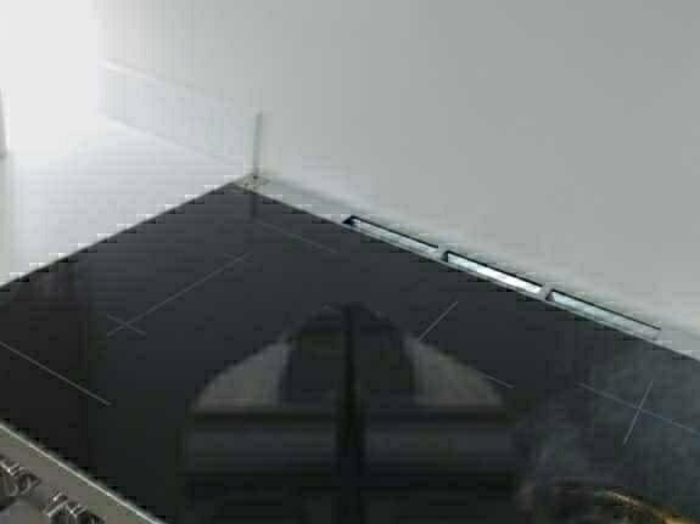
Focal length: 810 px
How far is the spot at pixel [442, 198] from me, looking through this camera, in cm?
approx. 104.9 centimetres
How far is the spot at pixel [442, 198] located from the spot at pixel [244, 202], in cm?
approx. 26.8 centimetres
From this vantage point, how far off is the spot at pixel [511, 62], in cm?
approx. 94.0 centimetres
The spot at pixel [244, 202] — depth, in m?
approx. 1.102 metres
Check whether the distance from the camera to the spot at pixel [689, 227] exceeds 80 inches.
no
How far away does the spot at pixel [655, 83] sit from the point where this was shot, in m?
approx. 0.870 metres
